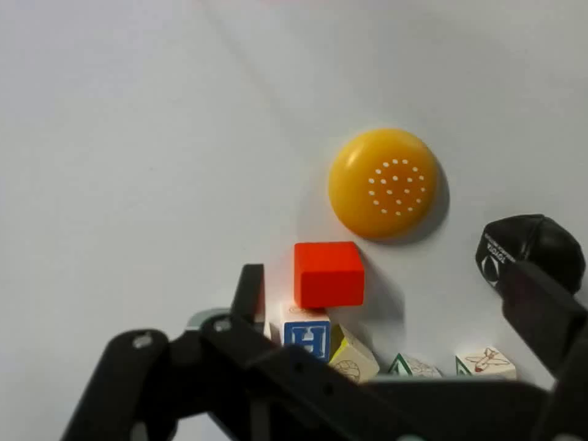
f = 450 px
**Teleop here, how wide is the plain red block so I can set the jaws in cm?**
The physical width of the plain red block comes out to 4.3 centimetres.

